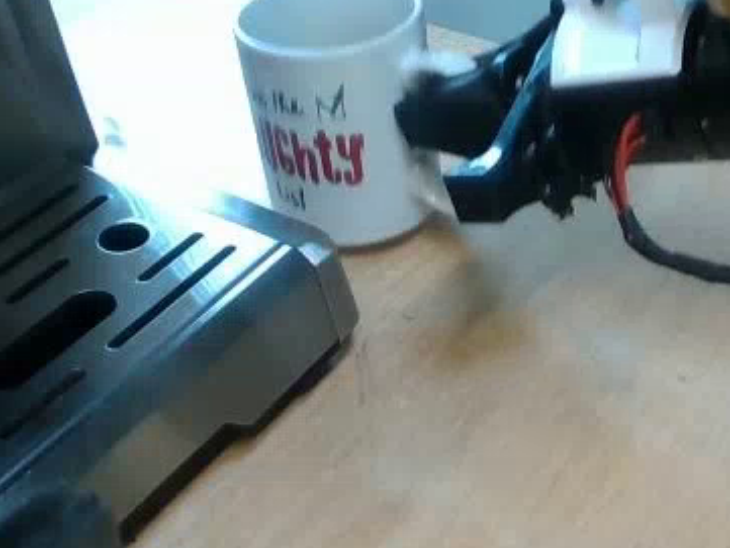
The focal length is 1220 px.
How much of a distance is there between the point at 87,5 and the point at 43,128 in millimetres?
274

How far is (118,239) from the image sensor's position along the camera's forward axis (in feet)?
1.57

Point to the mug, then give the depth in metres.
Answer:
[330,102], 0.502 metres

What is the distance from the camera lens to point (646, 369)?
48.4 centimetres

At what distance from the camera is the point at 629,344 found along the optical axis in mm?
496

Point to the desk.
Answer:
(613, 445)

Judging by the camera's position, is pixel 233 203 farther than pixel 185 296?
Yes

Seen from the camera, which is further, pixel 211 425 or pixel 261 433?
pixel 261 433

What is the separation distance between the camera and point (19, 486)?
0.38m

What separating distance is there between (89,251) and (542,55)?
0.18 metres

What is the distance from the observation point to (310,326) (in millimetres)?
465

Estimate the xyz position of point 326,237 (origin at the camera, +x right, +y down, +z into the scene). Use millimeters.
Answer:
(-15, -14, 476)

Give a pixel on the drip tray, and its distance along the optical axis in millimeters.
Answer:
(27,324), 434 millimeters

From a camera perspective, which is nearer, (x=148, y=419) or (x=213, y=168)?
(x=148, y=419)

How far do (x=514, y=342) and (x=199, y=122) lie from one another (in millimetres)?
231

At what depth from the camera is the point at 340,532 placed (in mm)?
426

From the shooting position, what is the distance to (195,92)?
26.31 inches

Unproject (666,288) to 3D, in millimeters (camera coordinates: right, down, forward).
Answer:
(131, 6, 524)

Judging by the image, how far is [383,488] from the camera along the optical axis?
17.36 inches

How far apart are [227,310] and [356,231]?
126mm
